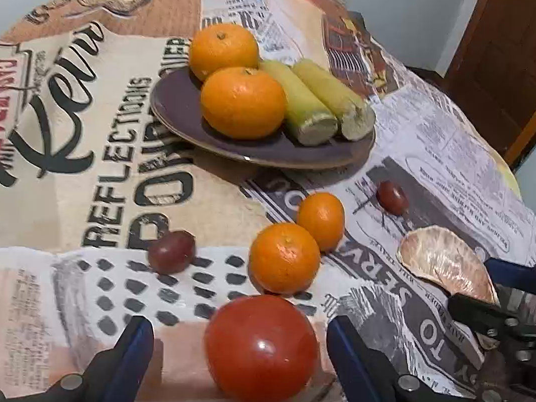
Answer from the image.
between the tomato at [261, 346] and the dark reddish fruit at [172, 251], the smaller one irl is the dark reddish fruit.
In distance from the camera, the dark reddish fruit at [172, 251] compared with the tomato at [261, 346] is farther.
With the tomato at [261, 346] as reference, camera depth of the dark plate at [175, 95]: farther.
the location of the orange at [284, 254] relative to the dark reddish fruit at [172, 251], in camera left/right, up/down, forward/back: 6 centimetres to the right, 0 centimetres down and 1 centimetre back
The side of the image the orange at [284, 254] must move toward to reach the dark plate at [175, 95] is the left.
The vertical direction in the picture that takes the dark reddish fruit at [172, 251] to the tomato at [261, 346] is down.
